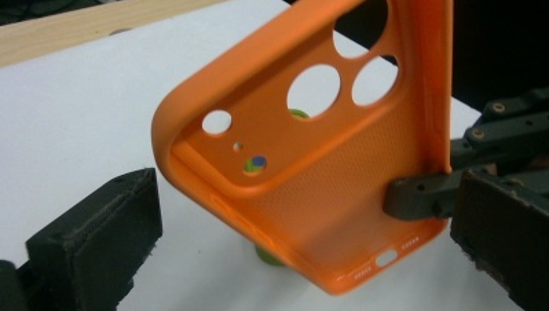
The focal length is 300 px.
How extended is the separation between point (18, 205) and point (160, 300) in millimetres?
113

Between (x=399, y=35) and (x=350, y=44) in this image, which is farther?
(x=350, y=44)

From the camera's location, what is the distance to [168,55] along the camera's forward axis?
0.331 metres

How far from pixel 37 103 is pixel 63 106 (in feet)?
0.063

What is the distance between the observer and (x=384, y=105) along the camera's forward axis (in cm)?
10.0

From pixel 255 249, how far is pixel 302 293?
0.143 feet

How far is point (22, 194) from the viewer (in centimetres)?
20.0

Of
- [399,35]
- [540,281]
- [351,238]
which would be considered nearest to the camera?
[540,281]

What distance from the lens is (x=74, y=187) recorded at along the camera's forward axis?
0.694 feet

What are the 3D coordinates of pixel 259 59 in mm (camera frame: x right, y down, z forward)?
(-3, -22, 68)

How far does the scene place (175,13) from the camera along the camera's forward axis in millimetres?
436

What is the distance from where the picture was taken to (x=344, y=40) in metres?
0.457

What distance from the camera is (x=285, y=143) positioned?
0.092 m

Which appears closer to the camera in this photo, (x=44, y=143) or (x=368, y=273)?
(x=368, y=273)

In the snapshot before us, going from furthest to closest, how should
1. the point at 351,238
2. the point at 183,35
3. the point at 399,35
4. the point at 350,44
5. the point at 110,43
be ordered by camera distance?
the point at 350,44 > the point at 183,35 > the point at 110,43 > the point at 351,238 > the point at 399,35

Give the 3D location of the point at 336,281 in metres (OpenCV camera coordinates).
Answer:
(0.032, 0.065, 0.153)

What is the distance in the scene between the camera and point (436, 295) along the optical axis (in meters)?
0.223

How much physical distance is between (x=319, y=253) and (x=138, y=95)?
23.1 centimetres

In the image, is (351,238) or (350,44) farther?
(350,44)

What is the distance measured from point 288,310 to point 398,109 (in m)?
0.151

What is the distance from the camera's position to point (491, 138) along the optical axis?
0.129 meters

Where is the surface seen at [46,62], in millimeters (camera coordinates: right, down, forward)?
(-213, -87, 282)

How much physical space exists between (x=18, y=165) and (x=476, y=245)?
0.271 meters
